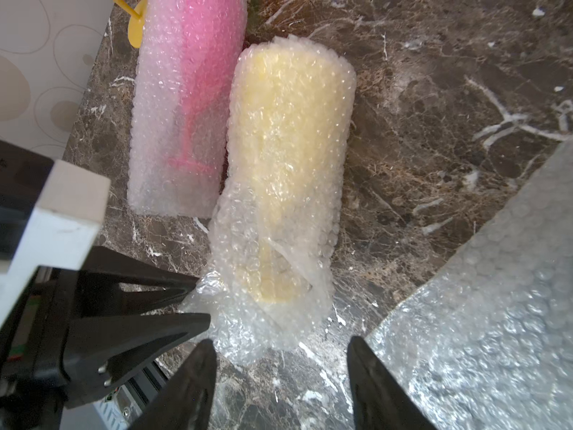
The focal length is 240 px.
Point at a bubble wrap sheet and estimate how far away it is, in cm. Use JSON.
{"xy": [502, 347], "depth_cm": 16.6}
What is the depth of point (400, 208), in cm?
20.6
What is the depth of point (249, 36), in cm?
28.8
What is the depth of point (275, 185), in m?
0.171
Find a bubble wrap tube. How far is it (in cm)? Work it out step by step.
Pixel: (264, 291)
Edges: (224, 190), (339, 216)
Span in pixels = √((339 - 224)² + (216 - 190)²) = 118 px
Actual span ≈ 9.2 cm
Depth = focal length · actual span / span in pixels = 240 · 9.2 / 118 = 18.7 cm
